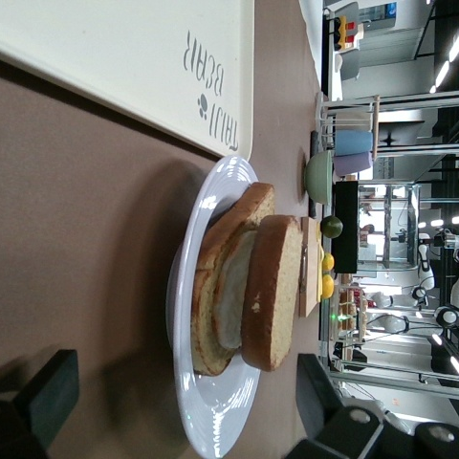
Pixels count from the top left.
how far is the slice near 273,279 away from the gripper tips
Around 3.2 in.
How far forward, along the gripper's axis, is the plate near 215,404 from the tips of the jaws?
Around 3.7 in.
How much lateral travel brings the tool tip in line with the plate near 215,404?
Right 0.5 in.
In the gripper's own coordinates, how far up or down is the plate near 215,404 from its approach axis?
Down 2.7 in.
